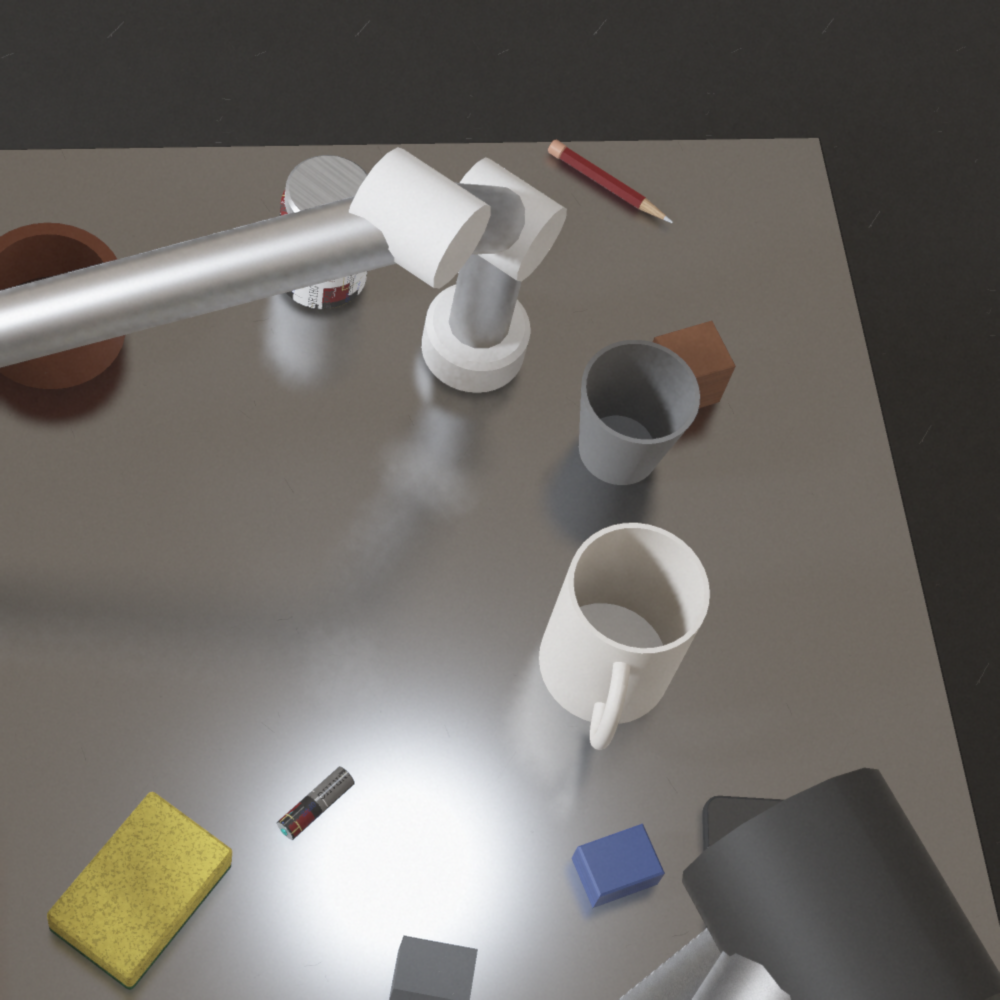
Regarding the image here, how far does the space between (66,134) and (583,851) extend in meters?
1.251

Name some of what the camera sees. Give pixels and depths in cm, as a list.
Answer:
- pencil (604,179): 146.5 cm
- sponge (140,890): 117.3 cm

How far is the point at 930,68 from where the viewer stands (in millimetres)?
2412

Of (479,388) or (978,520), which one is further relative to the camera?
(978,520)

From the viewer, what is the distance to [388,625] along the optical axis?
1297mm

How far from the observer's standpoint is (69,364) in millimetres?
1320

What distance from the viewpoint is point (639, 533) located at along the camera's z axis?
123.4 centimetres

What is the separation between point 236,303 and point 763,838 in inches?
18.54

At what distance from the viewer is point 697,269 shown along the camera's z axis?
4.762ft

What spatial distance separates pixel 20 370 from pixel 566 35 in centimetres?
118.6

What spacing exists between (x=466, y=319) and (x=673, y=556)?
0.695 feet

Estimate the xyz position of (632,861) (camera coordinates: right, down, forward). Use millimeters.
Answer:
(76, 208, 1223)

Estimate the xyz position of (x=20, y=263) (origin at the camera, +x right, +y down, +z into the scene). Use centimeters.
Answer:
(-30.6, -15.1, 135.4)

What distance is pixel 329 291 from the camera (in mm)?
1371

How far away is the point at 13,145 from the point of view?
2.194m

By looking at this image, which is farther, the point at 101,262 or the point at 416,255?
the point at 101,262

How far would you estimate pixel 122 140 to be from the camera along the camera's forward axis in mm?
2216

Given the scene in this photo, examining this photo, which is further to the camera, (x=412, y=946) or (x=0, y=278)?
(x=0, y=278)
